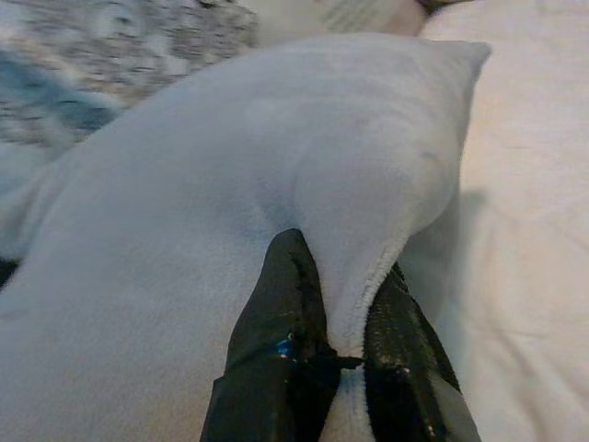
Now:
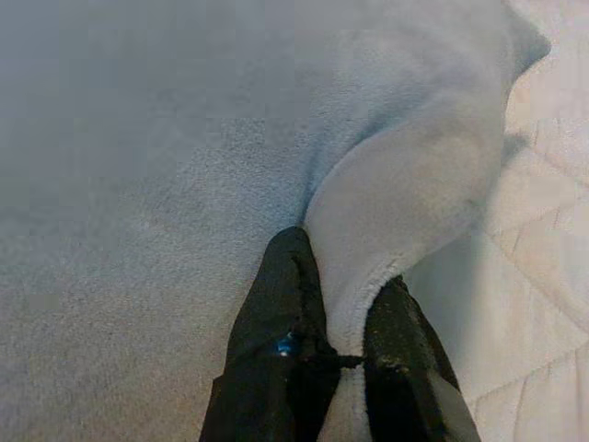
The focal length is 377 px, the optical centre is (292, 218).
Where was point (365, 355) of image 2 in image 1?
on the gripper
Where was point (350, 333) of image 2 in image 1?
on the gripper
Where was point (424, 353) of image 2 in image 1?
on the gripper
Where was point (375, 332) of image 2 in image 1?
on the gripper
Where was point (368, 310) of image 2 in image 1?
on the gripper
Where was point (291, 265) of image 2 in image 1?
on the gripper
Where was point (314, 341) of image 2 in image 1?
on the gripper
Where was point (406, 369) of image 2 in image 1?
on the gripper
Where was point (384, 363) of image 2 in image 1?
on the gripper
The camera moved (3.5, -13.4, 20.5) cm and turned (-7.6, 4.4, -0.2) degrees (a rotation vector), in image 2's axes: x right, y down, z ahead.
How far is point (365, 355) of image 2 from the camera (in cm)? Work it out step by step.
Same point in image 1: it moves with the camera, so can't triangulate
Depth ≈ 5.9 cm
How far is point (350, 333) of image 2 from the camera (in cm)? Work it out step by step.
Same point in image 1: it moves with the camera, so can't triangulate
Depth ≈ 6.1 cm
